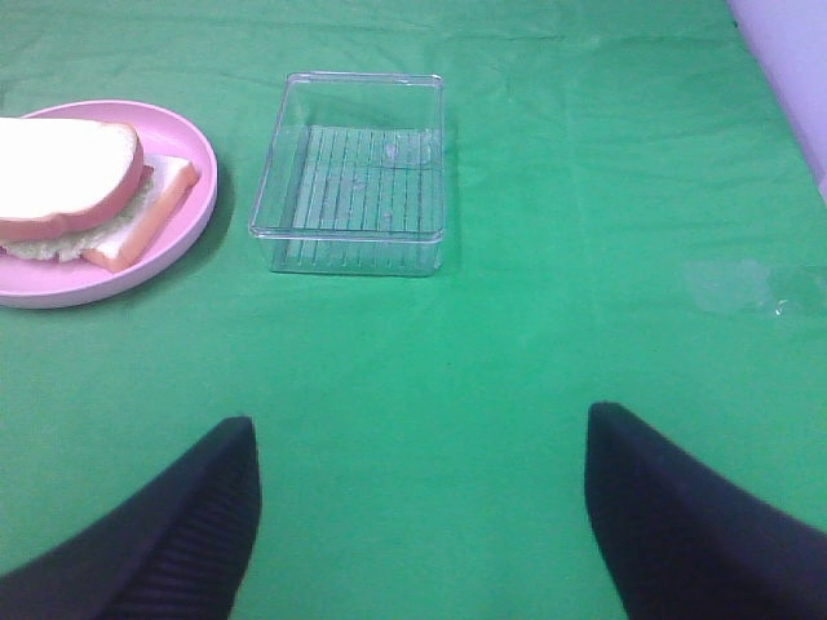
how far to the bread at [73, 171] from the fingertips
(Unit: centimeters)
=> 42.6
